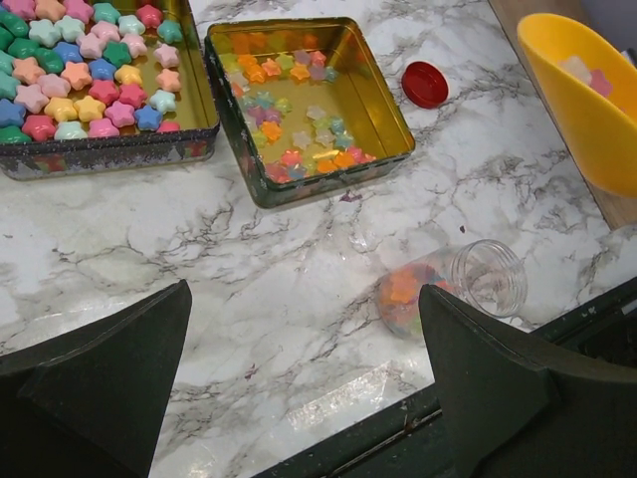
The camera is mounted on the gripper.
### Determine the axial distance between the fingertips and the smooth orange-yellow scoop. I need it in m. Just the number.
0.064

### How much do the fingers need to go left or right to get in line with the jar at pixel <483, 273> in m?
right: 0.194

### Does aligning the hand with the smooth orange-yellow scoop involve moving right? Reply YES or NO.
YES

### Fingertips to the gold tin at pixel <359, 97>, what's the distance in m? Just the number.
0.360

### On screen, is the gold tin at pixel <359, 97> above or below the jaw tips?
above

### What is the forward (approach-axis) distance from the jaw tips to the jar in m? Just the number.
0.182

